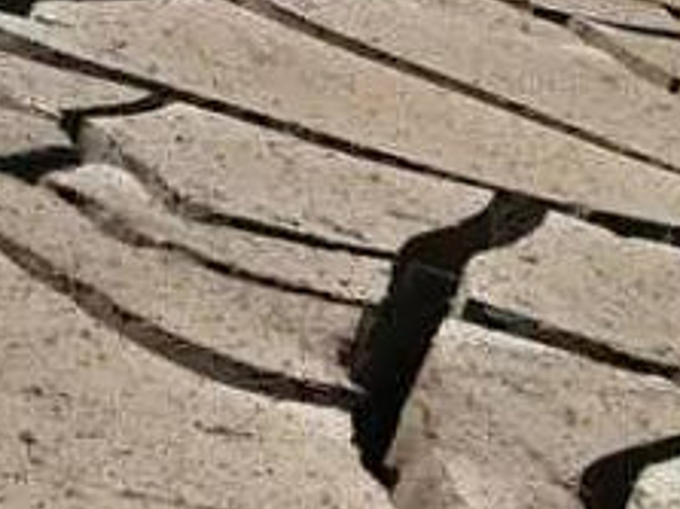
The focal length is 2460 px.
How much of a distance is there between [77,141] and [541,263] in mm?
338

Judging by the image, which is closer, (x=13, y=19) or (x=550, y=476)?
(x=550, y=476)

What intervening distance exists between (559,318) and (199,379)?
343 mm

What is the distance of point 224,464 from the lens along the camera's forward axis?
125 centimetres

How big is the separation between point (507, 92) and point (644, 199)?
255 millimetres

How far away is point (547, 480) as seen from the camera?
136 centimetres

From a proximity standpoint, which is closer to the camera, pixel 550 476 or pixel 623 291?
pixel 550 476

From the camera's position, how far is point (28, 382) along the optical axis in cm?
129

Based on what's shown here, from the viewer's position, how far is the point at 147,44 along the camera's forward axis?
2.03 meters

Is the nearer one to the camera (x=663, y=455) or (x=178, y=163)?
(x=663, y=455)

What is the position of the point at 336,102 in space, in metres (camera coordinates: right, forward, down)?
(0.00, 2.03, -0.13)

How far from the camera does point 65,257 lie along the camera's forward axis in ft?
4.81

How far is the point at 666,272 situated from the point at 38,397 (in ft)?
2.21

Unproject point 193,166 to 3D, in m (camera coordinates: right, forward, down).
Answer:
(-0.10, 1.72, -0.06)

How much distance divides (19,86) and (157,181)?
19 centimetres

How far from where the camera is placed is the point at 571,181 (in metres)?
1.98

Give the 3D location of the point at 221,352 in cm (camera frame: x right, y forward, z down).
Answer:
(-7, 139, 6)

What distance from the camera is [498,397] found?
57.4 inches

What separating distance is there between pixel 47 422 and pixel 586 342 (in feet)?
1.53

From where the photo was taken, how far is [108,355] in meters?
1.36

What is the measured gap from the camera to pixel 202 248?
1.56 meters
